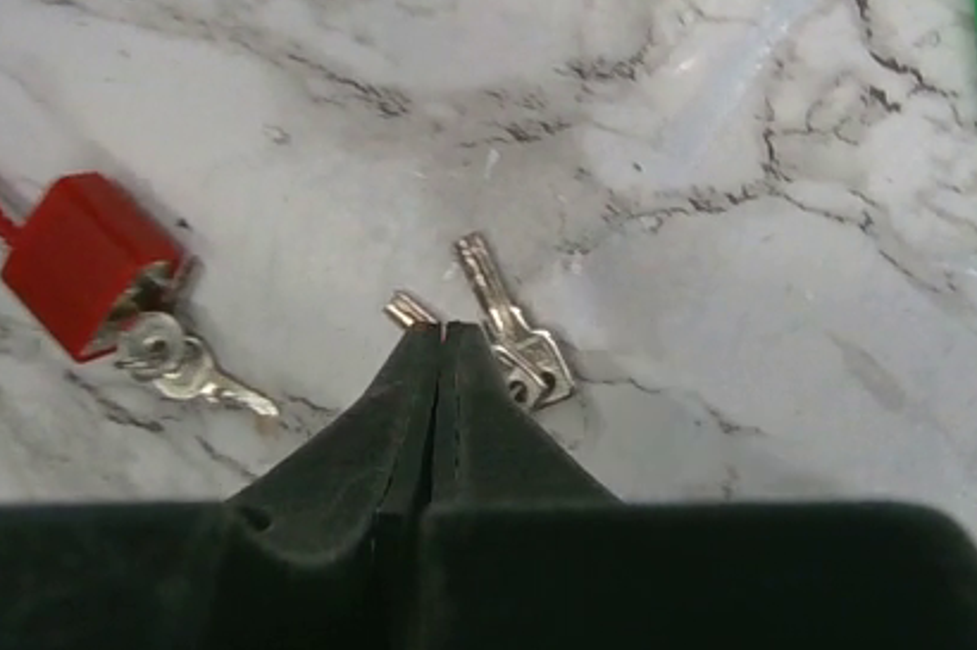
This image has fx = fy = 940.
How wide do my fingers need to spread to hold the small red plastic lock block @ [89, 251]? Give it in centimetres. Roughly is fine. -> 3 cm
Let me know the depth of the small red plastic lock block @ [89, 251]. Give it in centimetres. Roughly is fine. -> 21 cm
